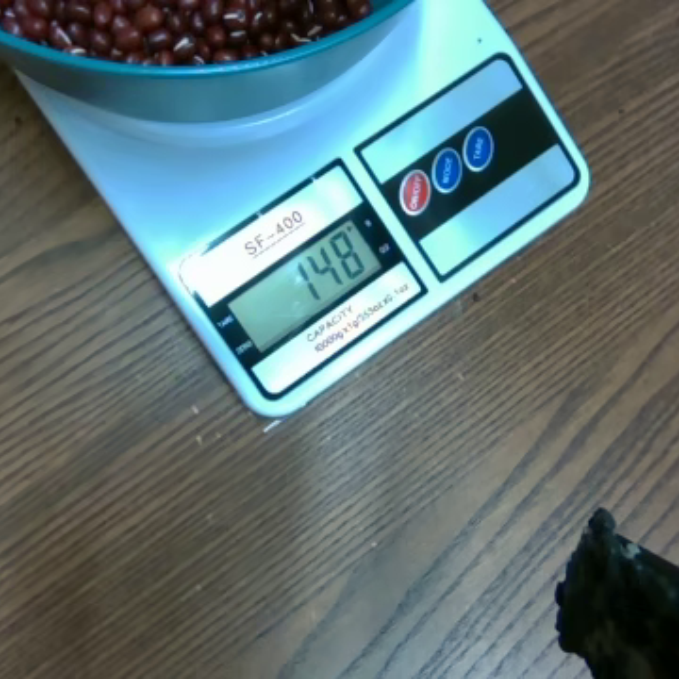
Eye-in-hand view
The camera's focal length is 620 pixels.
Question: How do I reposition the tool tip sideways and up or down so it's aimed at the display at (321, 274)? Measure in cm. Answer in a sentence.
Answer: Adjust 1.2cm to the right and 0.0cm up.

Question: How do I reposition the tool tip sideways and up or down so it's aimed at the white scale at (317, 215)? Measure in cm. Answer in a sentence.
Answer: Adjust 1.0cm to the right and 1.8cm up.

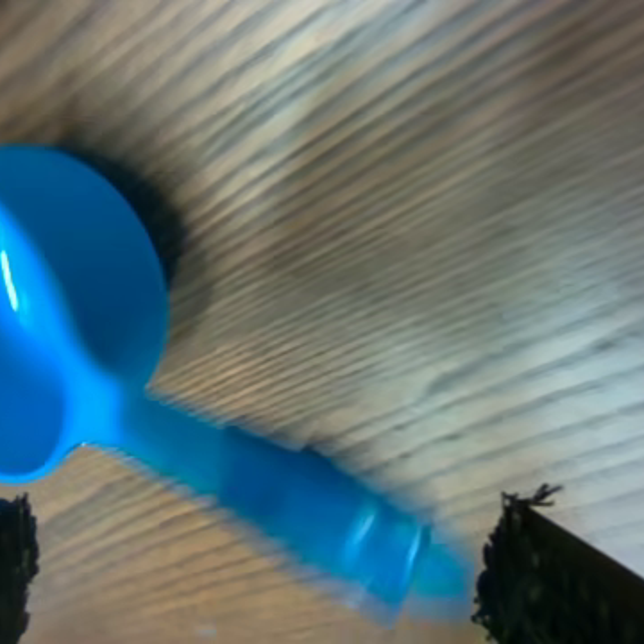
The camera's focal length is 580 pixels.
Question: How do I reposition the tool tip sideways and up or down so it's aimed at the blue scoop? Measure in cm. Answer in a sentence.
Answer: Adjust 8.1cm to the left and 1.2cm up.

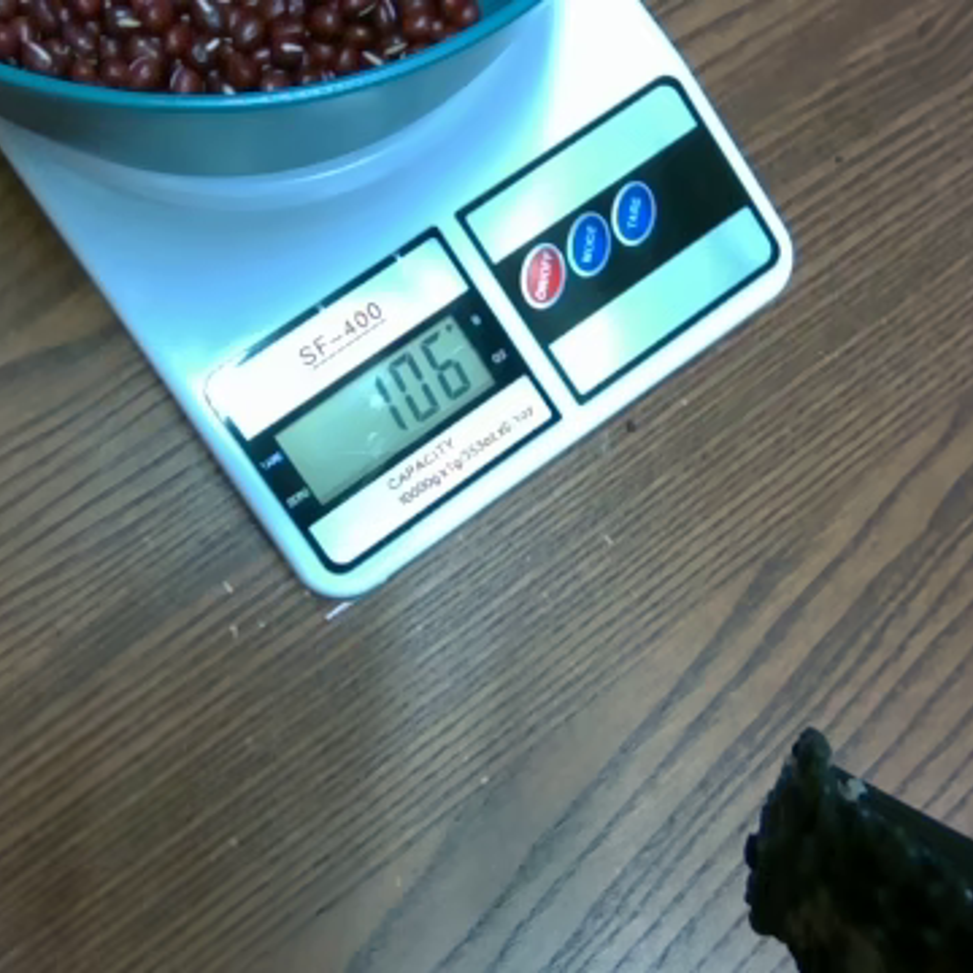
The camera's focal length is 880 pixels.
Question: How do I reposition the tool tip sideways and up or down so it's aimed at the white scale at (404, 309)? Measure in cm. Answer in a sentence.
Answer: Adjust 1.0cm to the right and 1.8cm up.

